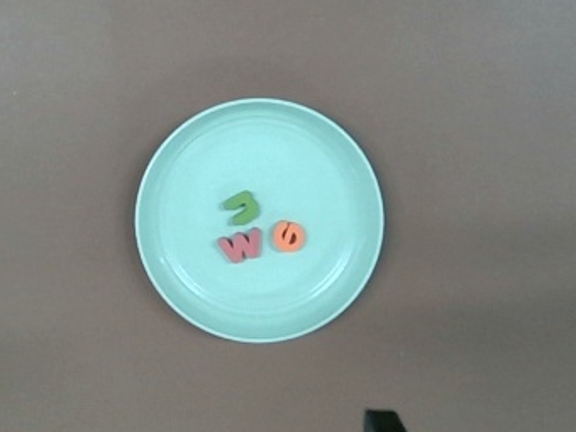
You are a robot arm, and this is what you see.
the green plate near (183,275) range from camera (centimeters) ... 54.4
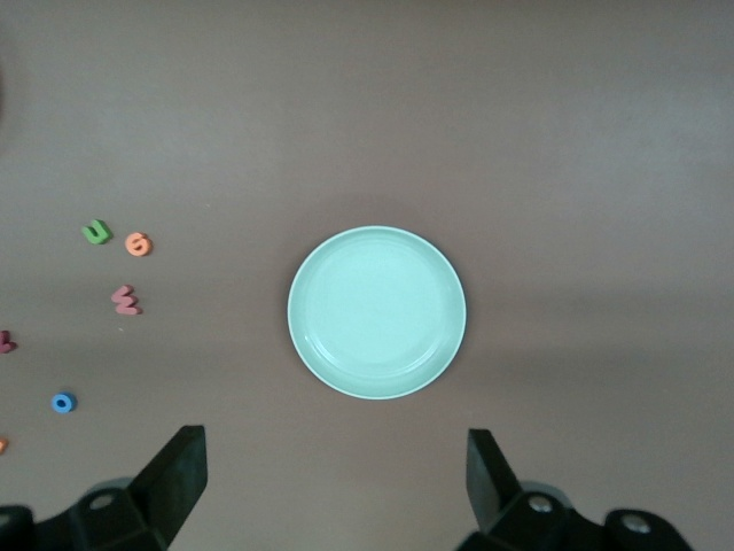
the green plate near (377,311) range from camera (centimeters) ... 51.2
